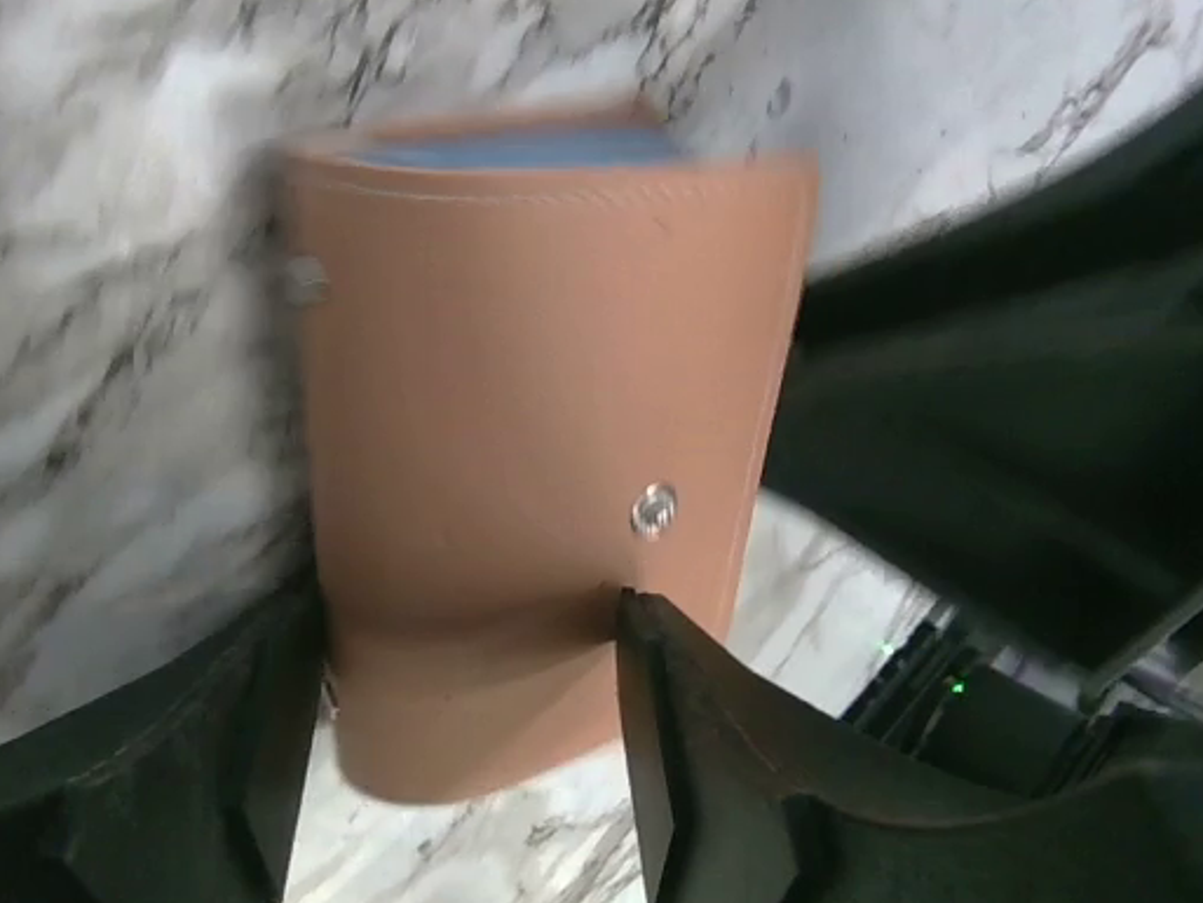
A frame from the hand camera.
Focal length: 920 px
Is the brown card holder's width under 4 cm?
Answer: No.
What is the distance between the camera and the brown card holder? Use a full sentence.
Answer: The distance from the camera to the brown card holder comes out to 12.1 cm.
Along whichever side is longest, how long is the brown card holder? Use a full sentence.
Answer: The object referred to as the brown card holder is roughly 10.7 cm long.
